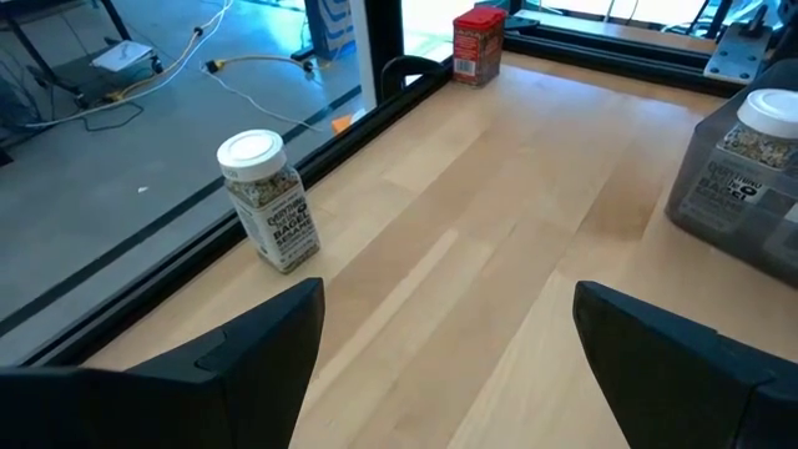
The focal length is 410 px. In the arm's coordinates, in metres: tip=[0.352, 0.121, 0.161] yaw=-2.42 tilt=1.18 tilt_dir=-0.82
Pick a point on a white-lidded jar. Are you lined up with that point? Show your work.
White-lidded jar: at (269, 200)
Spot straight below the gripper: below the image
Offset right in the image ≈ -0.109 m
Offset up in the image ≈ 0.155 m
Image right, in the arm's axes = (cos(yaw), sin(yaw)) = (cos(-2.42), sin(-2.42)) = (-0.751, -0.661)
Image up, in the arm's axes = (-sin(yaw), cos(yaw)) = (0.661, -0.751)
Move = offset right × image right + offset up × image up = -0.109 × (-0.751, -0.661) + 0.155 × (0.661, -0.751) = (0.184, -0.044) m
New position = tip + move = (0.352, 0.121) + (0.184, -0.044) = (0.536, 0.077) m
Distance to move = √(0.184² + (-0.044)²) = 0.189 m
Lined up (within 0.02 m)? 0.189 ≥ 0.02, so no
